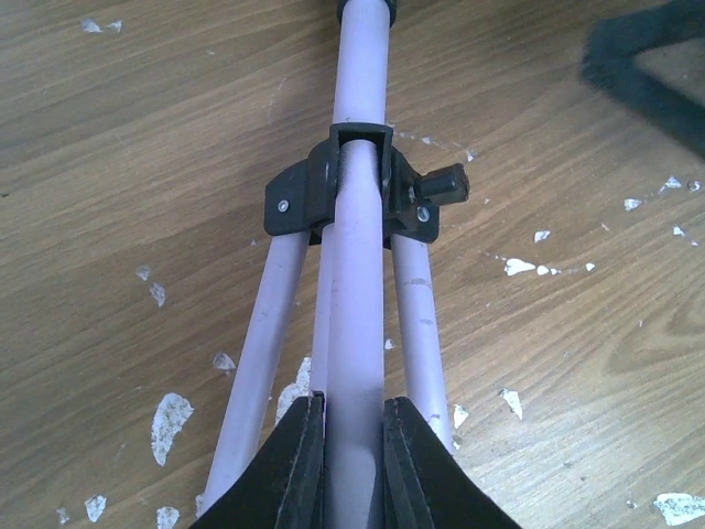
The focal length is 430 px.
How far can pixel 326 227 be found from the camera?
12.7cm

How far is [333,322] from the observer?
3.95 inches

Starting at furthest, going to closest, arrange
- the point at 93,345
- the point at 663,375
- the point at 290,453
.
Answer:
the point at 663,375 > the point at 93,345 > the point at 290,453

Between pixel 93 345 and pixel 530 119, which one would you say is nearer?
pixel 93 345

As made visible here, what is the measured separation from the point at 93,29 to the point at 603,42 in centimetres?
20.4

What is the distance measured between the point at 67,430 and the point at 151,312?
5.4 centimetres

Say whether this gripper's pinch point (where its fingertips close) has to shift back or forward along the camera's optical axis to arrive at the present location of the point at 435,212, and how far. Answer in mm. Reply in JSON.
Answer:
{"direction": "forward", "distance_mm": 56}

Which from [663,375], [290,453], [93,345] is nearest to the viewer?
[290,453]

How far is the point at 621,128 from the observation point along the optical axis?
208 millimetres

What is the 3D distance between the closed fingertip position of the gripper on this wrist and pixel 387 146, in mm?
75

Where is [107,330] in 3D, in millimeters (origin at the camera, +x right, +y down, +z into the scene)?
(-98, 25, 173)

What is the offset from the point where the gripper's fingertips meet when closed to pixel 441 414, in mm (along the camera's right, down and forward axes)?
(26, 8, 31)

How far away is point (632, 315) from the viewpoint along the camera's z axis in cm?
19.5

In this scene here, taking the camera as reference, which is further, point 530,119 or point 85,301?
point 530,119

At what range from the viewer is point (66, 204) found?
178 mm

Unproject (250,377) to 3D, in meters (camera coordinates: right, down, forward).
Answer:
(-0.030, 0.033, 0.131)

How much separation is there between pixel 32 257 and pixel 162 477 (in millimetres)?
103

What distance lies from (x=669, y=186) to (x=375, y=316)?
0.188m

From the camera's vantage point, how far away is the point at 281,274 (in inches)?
5.33

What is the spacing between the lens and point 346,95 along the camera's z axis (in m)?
0.150

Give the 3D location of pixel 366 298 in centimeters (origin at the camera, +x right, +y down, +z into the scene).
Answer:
(0.4, 0.7, 10.2)

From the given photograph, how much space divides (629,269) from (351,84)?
5.96 inches

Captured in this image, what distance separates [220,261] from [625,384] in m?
0.184

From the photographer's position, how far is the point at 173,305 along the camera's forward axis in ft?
0.579

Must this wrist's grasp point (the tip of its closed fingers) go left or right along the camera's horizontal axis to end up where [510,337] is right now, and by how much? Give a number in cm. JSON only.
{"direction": "right", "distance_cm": 6.9}

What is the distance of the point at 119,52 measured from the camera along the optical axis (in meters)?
0.190
